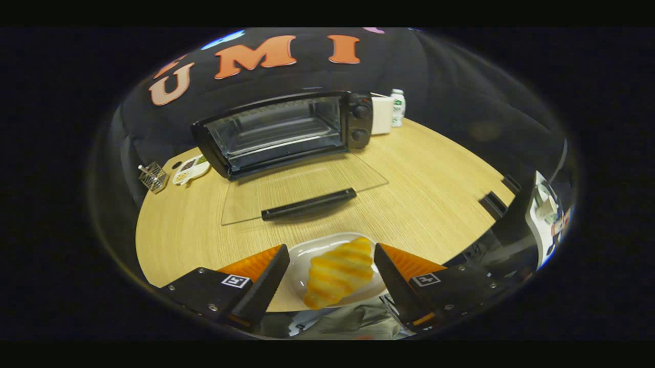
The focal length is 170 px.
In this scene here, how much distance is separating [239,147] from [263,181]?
0.376 feet

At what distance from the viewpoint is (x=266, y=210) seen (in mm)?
235

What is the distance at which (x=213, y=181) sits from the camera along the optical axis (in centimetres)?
36.7

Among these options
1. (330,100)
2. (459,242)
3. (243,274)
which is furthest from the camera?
(330,100)

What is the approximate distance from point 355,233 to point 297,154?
9.15 inches

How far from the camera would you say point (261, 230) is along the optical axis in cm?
26.0

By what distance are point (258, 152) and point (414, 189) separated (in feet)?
1.105

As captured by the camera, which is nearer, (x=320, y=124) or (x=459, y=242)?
(x=459, y=242)

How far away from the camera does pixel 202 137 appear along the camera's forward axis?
0.237 metres

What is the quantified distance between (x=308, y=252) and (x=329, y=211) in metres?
0.086

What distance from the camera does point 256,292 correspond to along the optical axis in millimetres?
74

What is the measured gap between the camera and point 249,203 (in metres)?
0.306

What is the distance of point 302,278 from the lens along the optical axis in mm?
197

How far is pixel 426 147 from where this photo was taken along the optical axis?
41.2 centimetres

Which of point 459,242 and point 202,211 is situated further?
point 202,211

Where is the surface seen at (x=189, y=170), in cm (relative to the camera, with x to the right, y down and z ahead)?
(-47.9, -7.7, 40.9)

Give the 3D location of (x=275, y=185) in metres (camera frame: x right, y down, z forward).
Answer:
(-0.117, -0.012, 0.335)

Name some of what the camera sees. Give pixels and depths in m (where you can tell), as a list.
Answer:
- croissant [338,272]
- toaster oven [286,134]: 0.367 m
